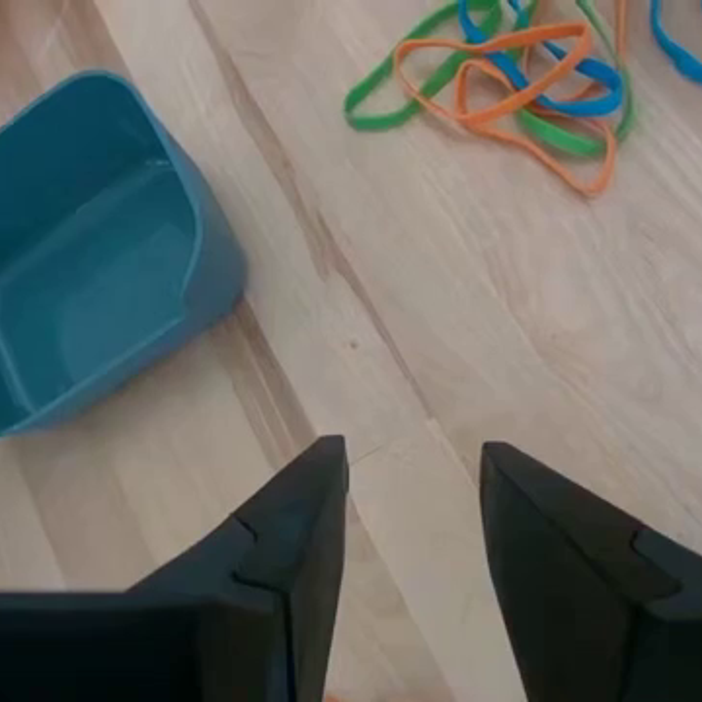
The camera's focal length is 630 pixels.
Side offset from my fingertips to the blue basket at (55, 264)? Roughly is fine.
Probably 16 cm left.

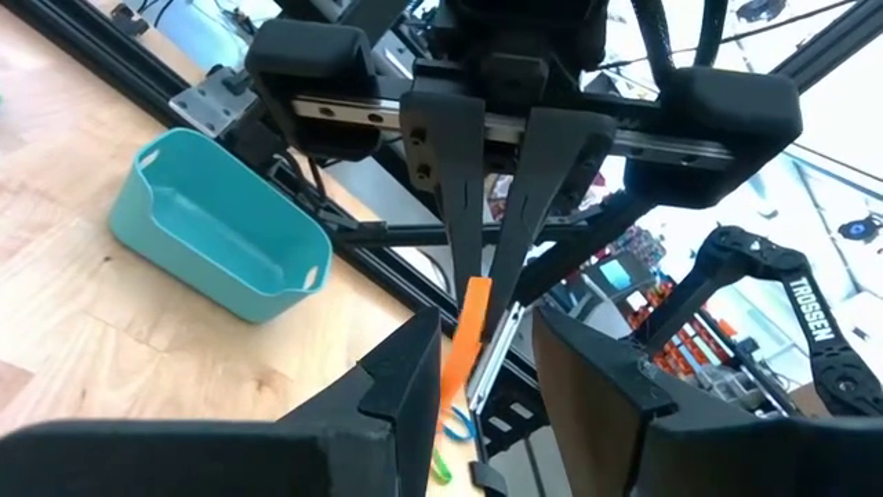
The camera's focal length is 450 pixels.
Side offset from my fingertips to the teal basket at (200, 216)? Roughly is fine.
Probably 22 cm left.

